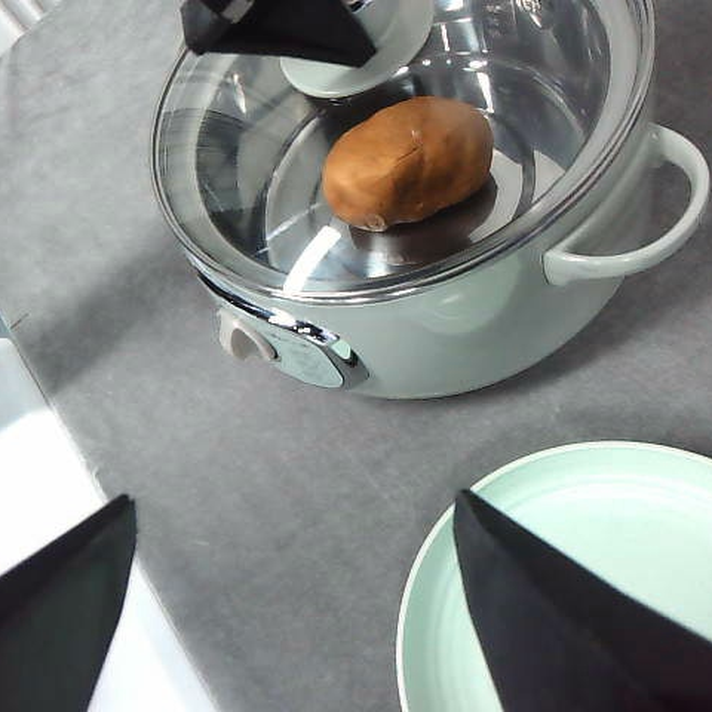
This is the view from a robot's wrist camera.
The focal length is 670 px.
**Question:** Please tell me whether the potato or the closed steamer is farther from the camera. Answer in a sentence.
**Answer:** That's the potato.

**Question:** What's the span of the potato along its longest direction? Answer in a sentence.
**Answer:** My estimate is 94 mm.

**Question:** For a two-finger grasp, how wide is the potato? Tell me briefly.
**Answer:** Looks like 63 mm.

